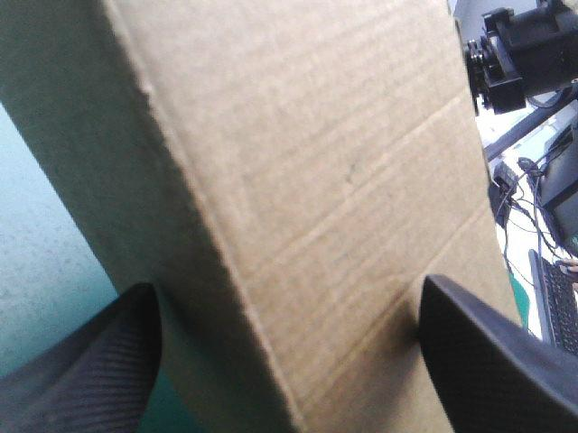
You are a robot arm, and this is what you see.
The point at (302, 30) sits 10.0 centimetres from the camera.
Measured from the camera, the closer of the point at (368, 415) and the point at (423, 193) is the point at (368, 415).
Straight-line distance, the point at (302, 30) to the point at (423, 193): 6.1 centimetres.
The point at (187, 207) has a depth from the camera of 8.2 centimetres.
The photo places the point at (418, 363) at a depth of 12.7 centimetres.
